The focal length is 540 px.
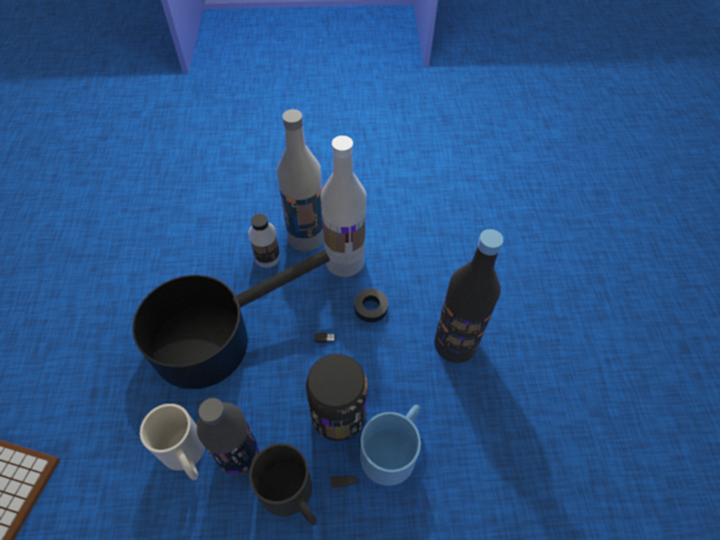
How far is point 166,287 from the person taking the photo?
2.977 feet

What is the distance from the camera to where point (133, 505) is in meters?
0.789

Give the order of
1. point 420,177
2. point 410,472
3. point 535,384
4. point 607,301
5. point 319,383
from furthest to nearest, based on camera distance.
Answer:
point 420,177
point 607,301
point 535,384
point 410,472
point 319,383

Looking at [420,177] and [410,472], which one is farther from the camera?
[420,177]

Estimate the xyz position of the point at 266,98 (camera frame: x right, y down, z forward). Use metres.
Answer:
(-0.231, -0.424, 1.324)

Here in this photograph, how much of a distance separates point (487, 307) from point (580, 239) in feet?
1.374

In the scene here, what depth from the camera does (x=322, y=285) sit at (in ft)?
3.321

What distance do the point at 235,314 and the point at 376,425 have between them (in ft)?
1.088

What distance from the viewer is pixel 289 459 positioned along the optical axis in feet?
2.659

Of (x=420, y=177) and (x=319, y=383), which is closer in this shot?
(x=319, y=383)

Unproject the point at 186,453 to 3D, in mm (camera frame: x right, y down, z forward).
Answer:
(-252, 266, 778)

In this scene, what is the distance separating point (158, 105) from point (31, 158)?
12.12 inches

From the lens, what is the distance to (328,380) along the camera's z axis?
75.1 cm

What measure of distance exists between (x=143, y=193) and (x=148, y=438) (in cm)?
56.8

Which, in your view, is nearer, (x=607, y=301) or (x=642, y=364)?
(x=642, y=364)

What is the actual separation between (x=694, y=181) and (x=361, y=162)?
2.411 ft

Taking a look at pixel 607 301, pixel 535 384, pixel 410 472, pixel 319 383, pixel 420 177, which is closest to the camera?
pixel 319 383

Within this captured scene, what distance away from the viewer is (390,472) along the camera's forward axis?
0.743 metres

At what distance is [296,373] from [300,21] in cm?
107.6

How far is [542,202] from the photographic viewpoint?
1139 mm

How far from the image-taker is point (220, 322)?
960 mm

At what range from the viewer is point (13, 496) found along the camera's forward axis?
781 mm

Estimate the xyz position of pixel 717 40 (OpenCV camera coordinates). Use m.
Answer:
(0.994, -0.636, 1.487)
